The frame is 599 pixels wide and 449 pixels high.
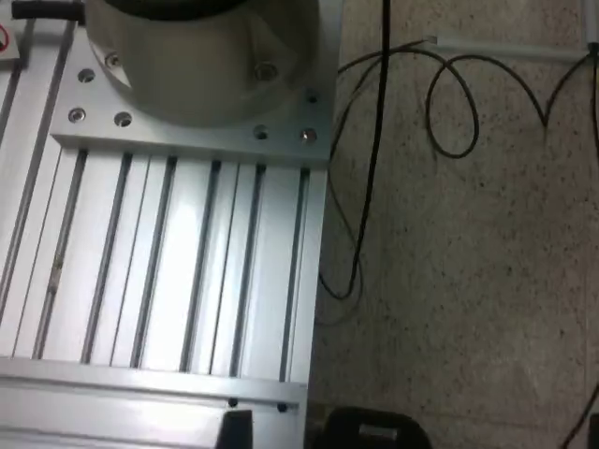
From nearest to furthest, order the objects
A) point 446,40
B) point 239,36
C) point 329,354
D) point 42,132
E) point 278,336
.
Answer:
point 239,36 < point 278,336 < point 42,132 < point 329,354 < point 446,40

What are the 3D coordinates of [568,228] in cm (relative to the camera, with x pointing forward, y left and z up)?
(117.9, -55.0, -0.5)

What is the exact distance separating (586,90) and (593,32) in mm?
156

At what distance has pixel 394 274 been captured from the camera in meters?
1.147

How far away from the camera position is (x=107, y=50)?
348 millimetres

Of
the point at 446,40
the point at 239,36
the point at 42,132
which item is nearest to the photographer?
the point at 239,36

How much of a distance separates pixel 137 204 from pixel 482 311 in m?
0.902

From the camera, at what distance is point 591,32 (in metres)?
1.317

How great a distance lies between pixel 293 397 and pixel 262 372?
0.077 feet

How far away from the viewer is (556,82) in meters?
1.279

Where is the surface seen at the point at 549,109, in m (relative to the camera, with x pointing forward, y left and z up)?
(1.253, -0.545, 0.253)

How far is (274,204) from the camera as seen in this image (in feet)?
1.230

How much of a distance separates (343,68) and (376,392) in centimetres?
69.3

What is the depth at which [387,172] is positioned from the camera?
1.212 meters

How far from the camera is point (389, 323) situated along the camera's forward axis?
111.9cm

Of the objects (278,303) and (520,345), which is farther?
(520,345)

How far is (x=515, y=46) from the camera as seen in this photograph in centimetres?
130.9

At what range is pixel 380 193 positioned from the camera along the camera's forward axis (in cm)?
119.8

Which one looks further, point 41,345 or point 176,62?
point 41,345

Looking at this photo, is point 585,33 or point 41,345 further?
point 585,33

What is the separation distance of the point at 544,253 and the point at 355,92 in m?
0.520

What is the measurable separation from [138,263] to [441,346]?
859 mm

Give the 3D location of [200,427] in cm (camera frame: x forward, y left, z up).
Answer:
(33.5, 5.7, -11.7)
